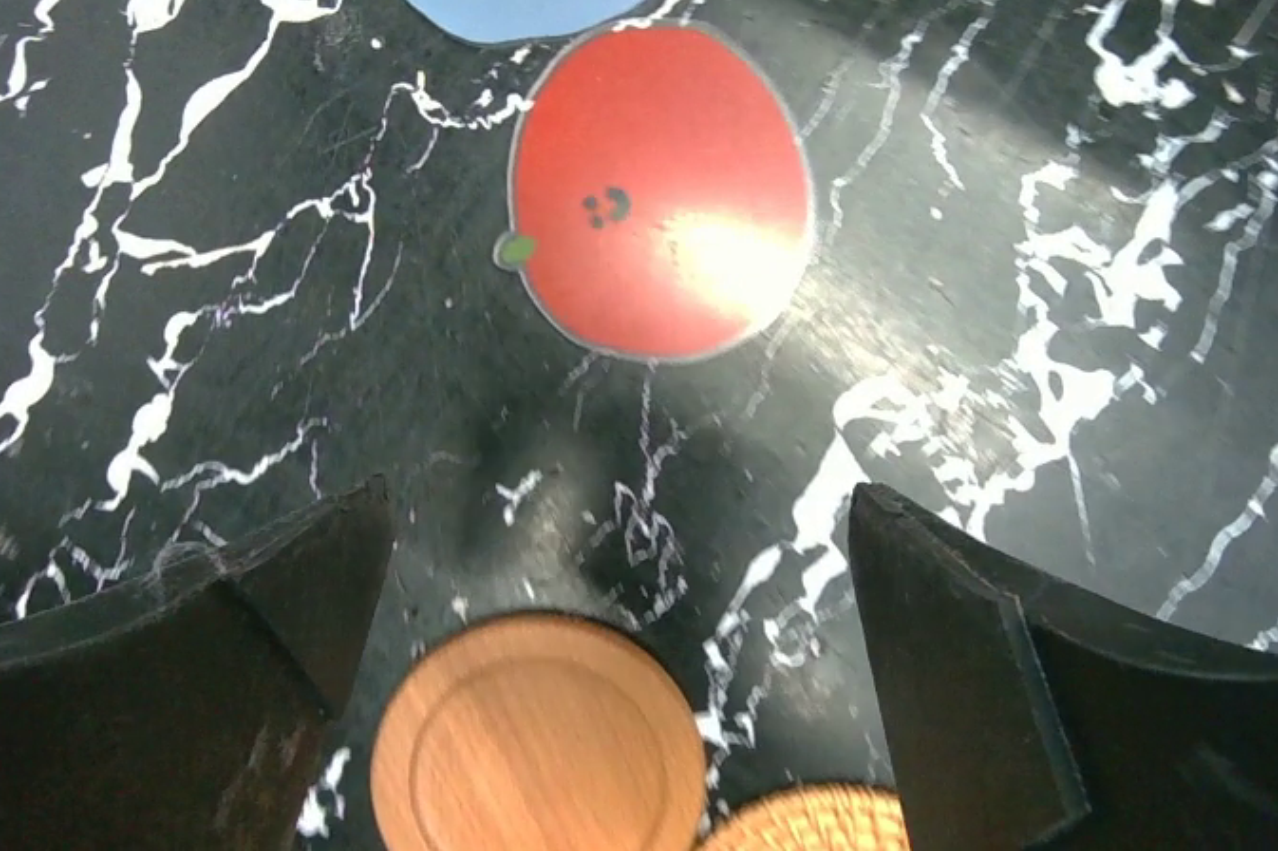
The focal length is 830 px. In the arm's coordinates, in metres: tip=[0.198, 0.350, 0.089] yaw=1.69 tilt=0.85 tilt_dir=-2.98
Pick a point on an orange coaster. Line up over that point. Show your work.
Orange coaster: pixel (540, 755)
Spot straight below the gripper: (635, 462)
Offset right in the picture ≈ -0.026 m
Offset up in the picture ≈ -0.079 m
Picture right, in the arm's axes = (cos(yaw), sin(yaw)) = (cos(1.69), sin(1.69)) = (-0.119, 0.993)
Picture up, in the arm's axes = (-sin(yaw), cos(yaw)) = (-0.993, -0.119)
Move = offset right · picture right + offset up · picture up = -0.026 · (-0.119, 0.993) + (-0.079) · (-0.993, -0.119) = (0.082, -0.016) m
Target = tip + move = (0.198, 0.350) + (0.082, -0.016) = (0.280, 0.334) m
Distance to move = √(0.082² + (-0.016)²) = 0.084 m
Lined up before the move (within 0.02 m)? 0.084 ≥ 0.02, so no
